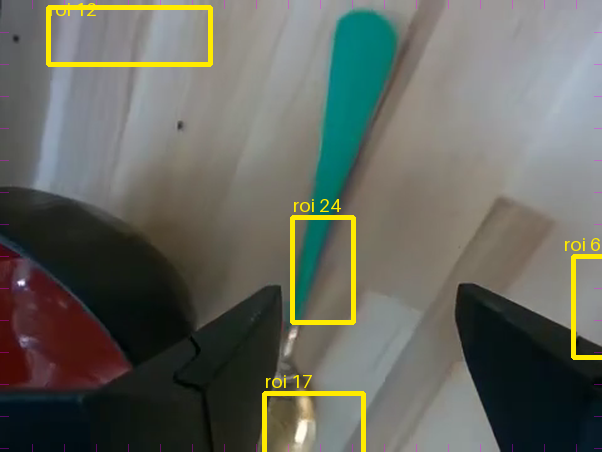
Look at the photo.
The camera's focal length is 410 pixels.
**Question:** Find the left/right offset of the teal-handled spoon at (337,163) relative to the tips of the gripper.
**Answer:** left 0.9 cm

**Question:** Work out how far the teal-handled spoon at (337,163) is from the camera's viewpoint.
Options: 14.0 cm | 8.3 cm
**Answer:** 14.0 cm

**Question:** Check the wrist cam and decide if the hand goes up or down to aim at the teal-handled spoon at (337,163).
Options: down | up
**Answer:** up

